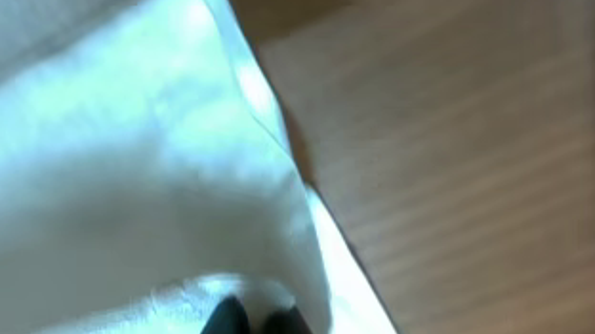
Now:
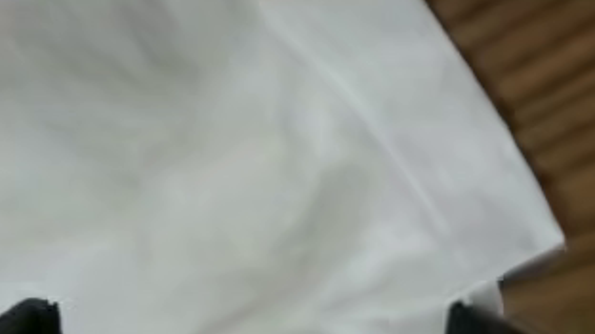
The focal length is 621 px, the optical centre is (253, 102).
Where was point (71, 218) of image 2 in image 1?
[97, 320]
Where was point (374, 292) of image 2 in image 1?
out of view
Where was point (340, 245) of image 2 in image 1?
out of view
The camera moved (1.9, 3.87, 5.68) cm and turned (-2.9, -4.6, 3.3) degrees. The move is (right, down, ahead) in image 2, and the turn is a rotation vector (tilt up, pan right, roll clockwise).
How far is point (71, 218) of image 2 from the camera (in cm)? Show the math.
Same point in image 1: (97, 320)
Lens distortion: small
Without the rotation = (97, 320) rotated by (2.9, 4.6, -3.3) degrees = (163, 289)
Shift in x = 163 - 71 = 92 px
Pixels from centre = 163 - 253 = -90 px
Depth = (focal length * move right - pixels from centre * move ahead) / shift = (621 * 1.9 - (-90) * 5.68) / 92 = (1179.9 - (-511.2)) / 92 = 1691.1 / 92 = 18.4 cm
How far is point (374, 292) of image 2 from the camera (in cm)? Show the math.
Same point in image 1: out of view, so can't triangulate
Depth by eye ~ 17.6 cm
